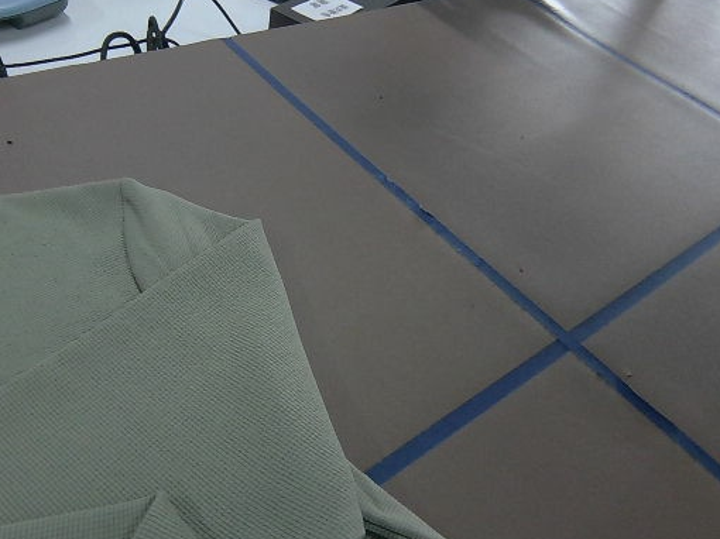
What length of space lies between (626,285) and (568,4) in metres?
0.51

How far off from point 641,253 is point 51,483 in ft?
1.34

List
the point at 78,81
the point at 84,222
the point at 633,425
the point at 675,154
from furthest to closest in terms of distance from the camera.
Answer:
the point at 675,154 → the point at 78,81 → the point at 84,222 → the point at 633,425

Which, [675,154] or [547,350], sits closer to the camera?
[547,350]

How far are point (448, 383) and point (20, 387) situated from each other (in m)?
0.22

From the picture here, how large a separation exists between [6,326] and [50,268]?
0.04 metres

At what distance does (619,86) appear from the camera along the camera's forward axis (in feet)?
2.24

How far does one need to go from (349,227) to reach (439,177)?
4.00 inches

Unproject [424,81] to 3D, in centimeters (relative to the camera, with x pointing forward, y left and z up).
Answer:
(61.0, -5.9, 17.4)

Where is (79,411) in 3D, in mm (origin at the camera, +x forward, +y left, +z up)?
(304, 132, -67)

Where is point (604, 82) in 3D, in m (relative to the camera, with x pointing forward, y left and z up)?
(0.684, -0.251, 0.192)

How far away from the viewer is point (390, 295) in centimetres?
40.3

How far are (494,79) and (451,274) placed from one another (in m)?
0.29

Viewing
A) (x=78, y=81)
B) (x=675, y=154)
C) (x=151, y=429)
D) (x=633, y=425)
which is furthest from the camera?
(x=675, y=154)

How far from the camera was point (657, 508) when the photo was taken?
0.33 meters

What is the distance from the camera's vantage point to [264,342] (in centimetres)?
35.3

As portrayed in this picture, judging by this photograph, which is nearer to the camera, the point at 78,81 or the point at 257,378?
the point at 257,378

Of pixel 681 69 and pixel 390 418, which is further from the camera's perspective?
pixel 681 69

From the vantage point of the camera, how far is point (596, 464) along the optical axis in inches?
13.48

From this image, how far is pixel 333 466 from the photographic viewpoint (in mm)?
300

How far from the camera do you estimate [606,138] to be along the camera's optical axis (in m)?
0.60

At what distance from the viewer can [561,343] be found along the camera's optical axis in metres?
0.40

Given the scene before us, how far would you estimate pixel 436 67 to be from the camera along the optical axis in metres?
0.64
